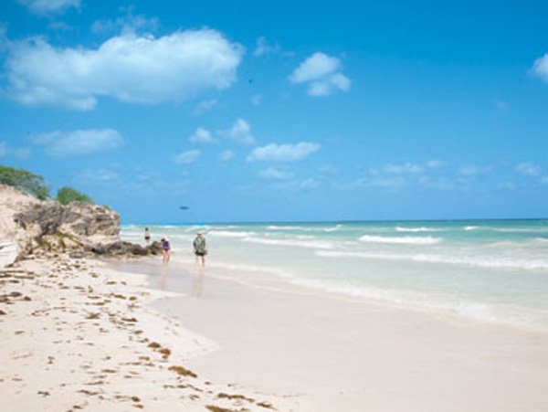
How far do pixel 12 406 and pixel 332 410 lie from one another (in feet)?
10.2

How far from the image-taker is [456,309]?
399 inches

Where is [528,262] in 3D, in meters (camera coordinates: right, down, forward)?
(11.27, 2.51, 18.30)

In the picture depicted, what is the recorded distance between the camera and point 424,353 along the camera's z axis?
6.82 metres

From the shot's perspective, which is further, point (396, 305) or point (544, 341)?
point (396, 305)

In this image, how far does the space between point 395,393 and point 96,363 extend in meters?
3.70

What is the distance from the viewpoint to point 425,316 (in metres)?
9.47

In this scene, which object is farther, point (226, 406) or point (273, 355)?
point (273, 355)

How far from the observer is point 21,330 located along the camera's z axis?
613 centimetres

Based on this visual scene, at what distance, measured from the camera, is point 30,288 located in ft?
32.8

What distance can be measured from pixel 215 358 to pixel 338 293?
22.7ft

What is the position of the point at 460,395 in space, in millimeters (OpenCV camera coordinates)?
(2304, 2332, 5094)

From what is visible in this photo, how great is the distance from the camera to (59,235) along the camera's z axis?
70.9 feet

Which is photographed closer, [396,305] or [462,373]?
[462,373]

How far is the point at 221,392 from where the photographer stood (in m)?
4.75

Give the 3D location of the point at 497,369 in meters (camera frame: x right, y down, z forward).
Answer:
(3.27, 2.40, 6.05)

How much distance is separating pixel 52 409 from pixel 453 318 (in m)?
8.30

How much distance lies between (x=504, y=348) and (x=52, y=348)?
7.05 metres

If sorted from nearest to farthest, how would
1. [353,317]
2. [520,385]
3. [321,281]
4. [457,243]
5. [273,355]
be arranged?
1. [520,385]
2. [273,355]
3. [353,317]
4. [321,281]
5. [457,243]

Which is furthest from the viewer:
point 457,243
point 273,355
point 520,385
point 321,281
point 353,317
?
point 457,243

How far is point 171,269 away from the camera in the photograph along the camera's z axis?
19531 millimetres

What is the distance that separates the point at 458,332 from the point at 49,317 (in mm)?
7587

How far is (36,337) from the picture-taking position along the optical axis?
5.85 metres
